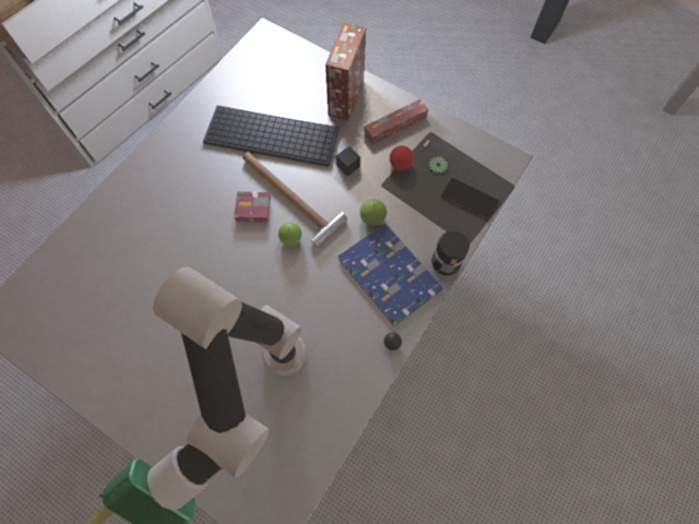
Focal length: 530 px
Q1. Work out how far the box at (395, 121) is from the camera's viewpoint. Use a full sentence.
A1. The z-distance from the camera to the box at (395, 121) is 1.47 metres.

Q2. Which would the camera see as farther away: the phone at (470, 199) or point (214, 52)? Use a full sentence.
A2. Of the phone at (470, 199) and point (214, 52), the one farther from the camera is point (214, 52).

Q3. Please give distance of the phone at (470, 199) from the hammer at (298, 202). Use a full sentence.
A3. Between the phone at (470, 199) and the hammer at (298, 202), the distance is 0.45 metres.

